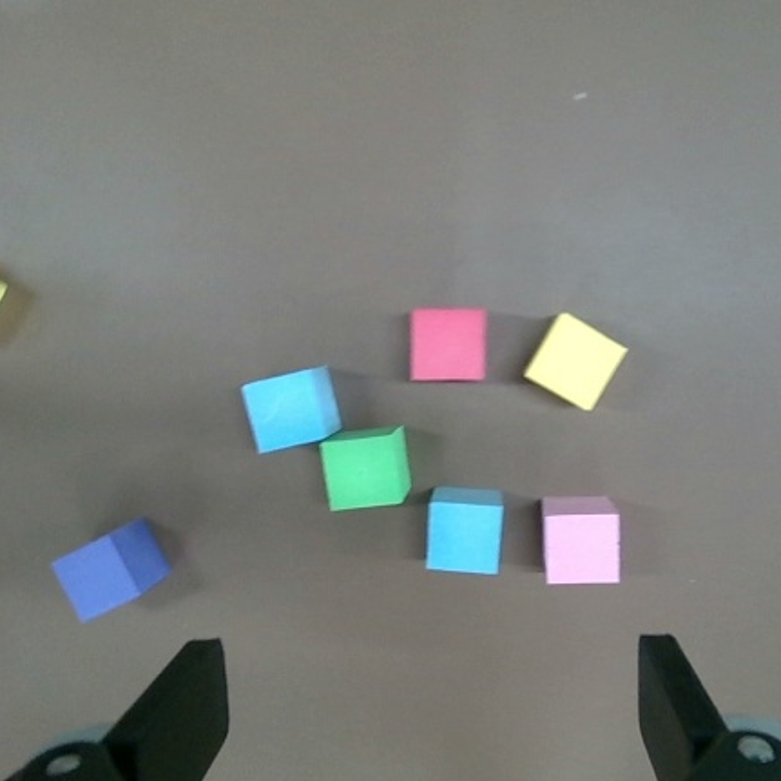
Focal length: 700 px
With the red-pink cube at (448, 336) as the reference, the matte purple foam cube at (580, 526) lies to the right in the picture.
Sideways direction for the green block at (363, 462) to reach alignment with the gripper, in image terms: right.
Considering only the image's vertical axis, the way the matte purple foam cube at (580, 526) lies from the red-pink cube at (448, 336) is down.
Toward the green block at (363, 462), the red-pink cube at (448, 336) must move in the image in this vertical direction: down.
